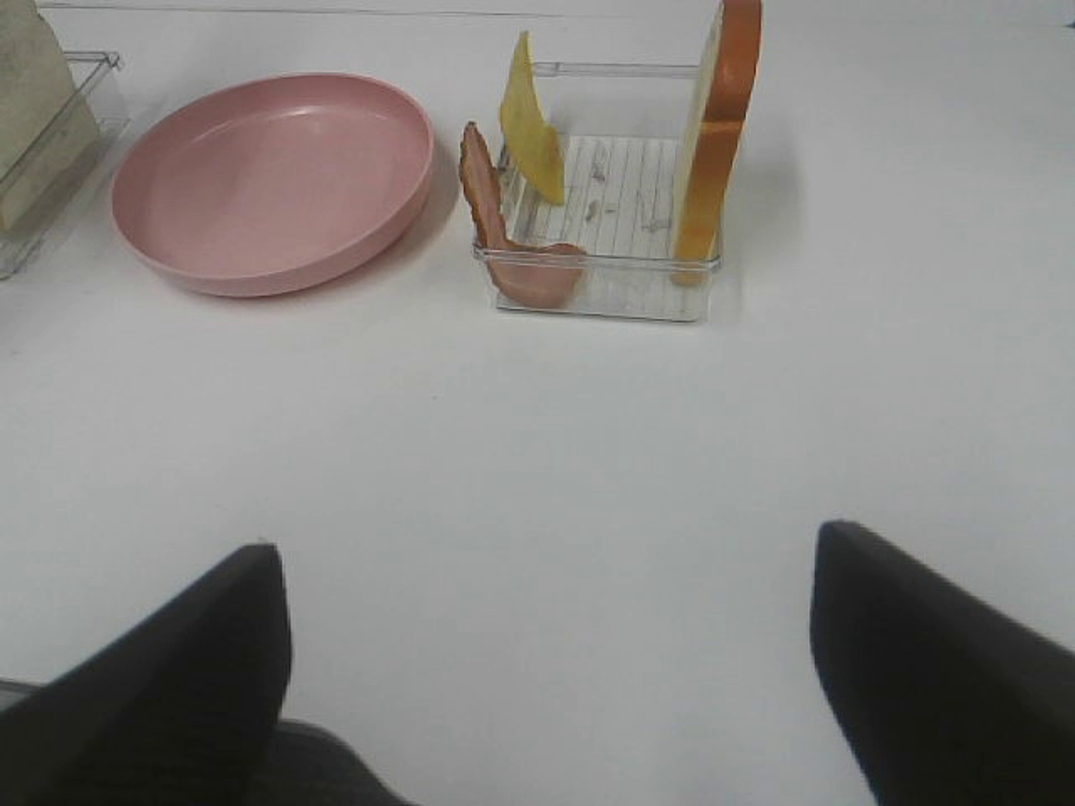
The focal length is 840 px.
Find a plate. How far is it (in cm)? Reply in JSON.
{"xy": [277, 177], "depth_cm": 56.8}
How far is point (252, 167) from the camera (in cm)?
57.7
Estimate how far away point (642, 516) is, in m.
0.396
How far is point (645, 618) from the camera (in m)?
0.364
